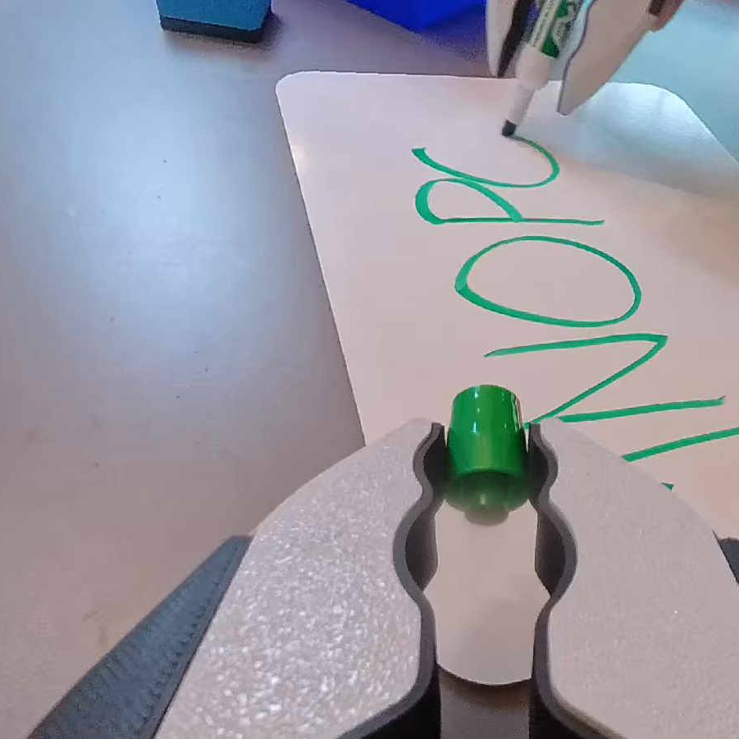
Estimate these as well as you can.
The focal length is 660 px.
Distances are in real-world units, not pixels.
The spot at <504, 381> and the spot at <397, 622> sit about 15.6 centimetres from each other.
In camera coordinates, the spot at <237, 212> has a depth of 28.7 centimetres.
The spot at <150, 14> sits 40.8 centimetres from the camera.
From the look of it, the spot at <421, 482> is 10.6 centimetres from the camera.
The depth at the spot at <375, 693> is 6.8 centimetres.
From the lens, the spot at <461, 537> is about 18.0 centimetres away.
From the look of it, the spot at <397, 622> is 7.8 centimetres from the camera.
